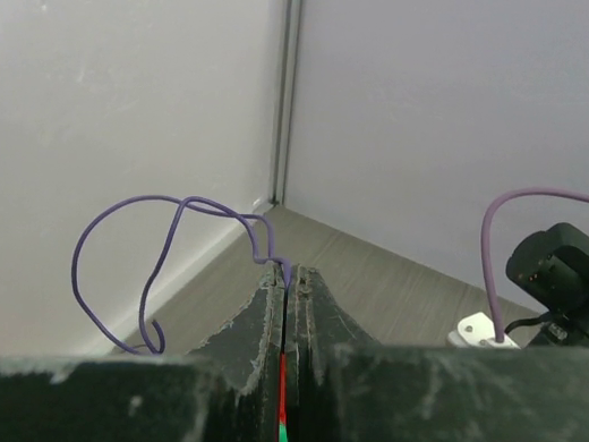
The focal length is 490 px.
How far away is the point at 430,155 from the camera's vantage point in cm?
84.9

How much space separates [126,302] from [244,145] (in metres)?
0.339

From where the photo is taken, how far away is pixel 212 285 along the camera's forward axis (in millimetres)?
830

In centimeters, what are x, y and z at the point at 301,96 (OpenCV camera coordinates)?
(1.4, -23.5, 92.5)

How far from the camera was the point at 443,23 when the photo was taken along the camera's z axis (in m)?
0.738

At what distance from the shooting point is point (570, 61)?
677 millimetres

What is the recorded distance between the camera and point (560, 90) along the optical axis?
2.296 feet

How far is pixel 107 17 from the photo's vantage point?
536mm

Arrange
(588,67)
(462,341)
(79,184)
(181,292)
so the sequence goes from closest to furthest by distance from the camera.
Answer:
1. (462,341)
2. (79,184)
3. (588,67)
4. (181,292)

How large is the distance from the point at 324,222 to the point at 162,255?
382mm

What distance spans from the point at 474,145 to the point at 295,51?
35.5cm

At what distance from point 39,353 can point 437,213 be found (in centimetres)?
67.2

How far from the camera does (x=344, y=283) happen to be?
0.854 meters

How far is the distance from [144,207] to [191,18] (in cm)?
27.0

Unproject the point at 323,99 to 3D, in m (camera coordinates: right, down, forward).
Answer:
(0.054, -0.226, 0.903)

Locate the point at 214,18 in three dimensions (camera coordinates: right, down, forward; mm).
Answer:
(-114, -288, 692)

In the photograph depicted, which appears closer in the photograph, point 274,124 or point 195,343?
point 195,343

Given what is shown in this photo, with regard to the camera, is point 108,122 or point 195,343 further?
point 195,343

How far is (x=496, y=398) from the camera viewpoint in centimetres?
3.2

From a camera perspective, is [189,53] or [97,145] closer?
[97,145]

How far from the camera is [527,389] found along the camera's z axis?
1.29 inches

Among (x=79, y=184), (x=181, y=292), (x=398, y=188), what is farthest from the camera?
(x=398, y=188)

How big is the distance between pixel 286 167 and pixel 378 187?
0.677 feet
